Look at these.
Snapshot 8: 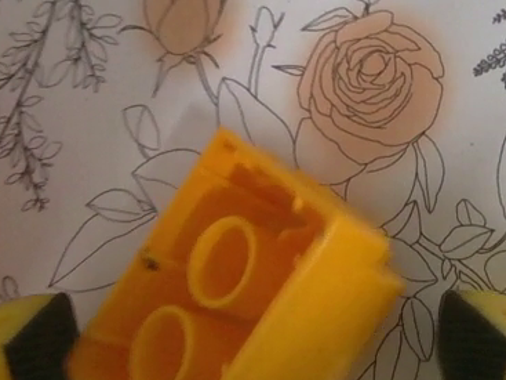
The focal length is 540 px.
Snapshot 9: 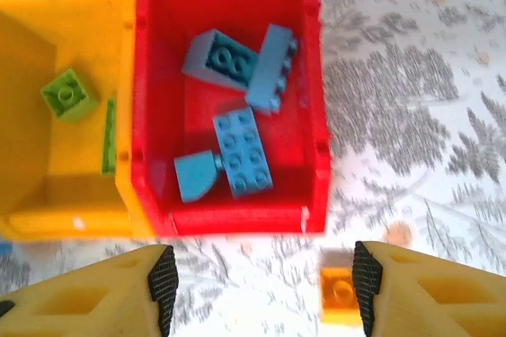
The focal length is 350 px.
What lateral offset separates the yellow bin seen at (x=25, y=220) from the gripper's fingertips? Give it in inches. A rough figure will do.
left by 7 inches
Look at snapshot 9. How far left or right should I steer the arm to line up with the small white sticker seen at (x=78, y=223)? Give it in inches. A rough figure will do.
left by 5 inches
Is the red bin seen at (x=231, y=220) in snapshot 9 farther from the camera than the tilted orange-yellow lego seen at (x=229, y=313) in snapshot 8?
yes
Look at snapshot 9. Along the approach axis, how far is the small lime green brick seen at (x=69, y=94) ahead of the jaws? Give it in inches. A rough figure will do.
8 inches
